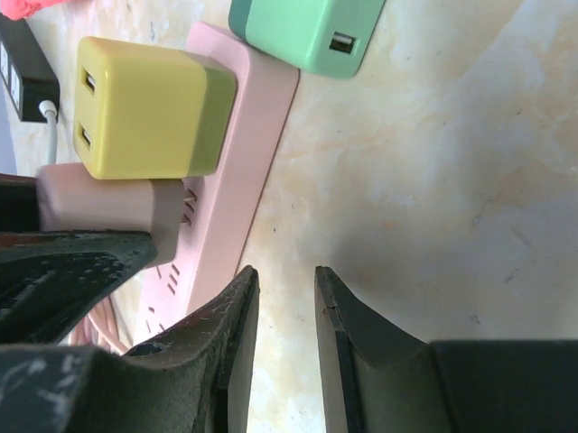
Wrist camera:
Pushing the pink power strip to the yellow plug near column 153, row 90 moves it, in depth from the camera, closer
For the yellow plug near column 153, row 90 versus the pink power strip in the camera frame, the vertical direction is up.
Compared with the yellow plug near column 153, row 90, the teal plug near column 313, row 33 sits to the right in the photo.
